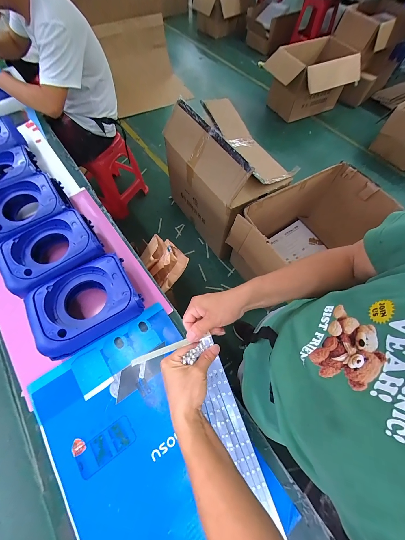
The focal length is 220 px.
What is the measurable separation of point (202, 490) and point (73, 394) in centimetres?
36.2

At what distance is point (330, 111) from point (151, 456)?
8.079 feet

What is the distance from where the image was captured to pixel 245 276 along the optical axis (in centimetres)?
141.4

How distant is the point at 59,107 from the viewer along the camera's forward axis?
85.6cm

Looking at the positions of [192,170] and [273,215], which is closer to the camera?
[192,170]

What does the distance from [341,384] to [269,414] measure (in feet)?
0.657

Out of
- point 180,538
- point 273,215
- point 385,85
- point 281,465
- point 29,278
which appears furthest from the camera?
point 385,85

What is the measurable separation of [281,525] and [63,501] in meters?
0.404

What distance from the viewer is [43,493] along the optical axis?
16.57 inches

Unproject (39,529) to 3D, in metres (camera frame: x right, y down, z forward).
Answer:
(-0.291, 0.462, 0.399)

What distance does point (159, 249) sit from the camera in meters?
1.015

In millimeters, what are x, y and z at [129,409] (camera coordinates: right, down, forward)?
(-159, 303, 489)

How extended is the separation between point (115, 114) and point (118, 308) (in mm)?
1093

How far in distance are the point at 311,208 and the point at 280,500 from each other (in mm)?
1284

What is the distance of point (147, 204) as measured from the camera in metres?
1.585

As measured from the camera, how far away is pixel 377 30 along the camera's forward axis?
4.375 ft

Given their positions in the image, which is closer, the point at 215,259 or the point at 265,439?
the point at 265,439

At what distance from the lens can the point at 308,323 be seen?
0.326 meters

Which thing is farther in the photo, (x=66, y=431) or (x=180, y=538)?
(x=66, y=431)

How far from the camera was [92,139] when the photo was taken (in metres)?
1.118

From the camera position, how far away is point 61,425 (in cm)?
46.8

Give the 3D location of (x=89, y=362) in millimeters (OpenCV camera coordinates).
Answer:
(-262, 216, 522)

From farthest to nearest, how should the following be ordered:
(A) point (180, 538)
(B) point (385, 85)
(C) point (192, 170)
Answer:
(B) point (385, 85) > (C) point (192, 170) > (A) point (180, 538)
